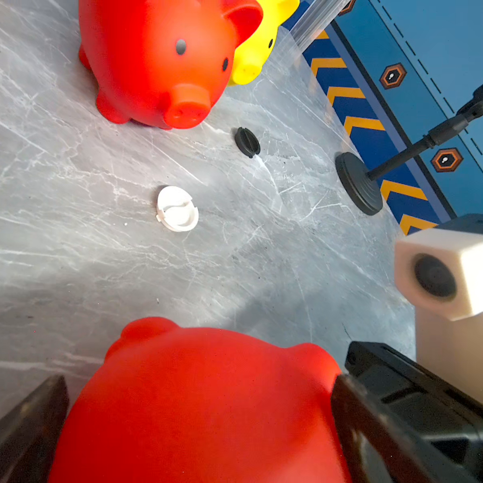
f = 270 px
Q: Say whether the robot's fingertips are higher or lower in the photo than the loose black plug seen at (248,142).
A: In the photo, the robot's fingertips appear lower than the loose black plug seen at (248,142).
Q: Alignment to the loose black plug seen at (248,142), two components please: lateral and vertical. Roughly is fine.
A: Jog 5 cm right and 4 cm up.
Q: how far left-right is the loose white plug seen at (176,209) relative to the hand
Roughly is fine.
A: 2 cm left, approximately.
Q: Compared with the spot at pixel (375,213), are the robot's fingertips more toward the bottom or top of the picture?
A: The robot's fingertips are nearer the bottom of the picture than the spot at pixel (375,213).
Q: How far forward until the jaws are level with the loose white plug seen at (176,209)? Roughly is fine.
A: 13 cm or so.
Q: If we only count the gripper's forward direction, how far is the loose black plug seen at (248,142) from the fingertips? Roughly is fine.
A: I'd say 26 cm.
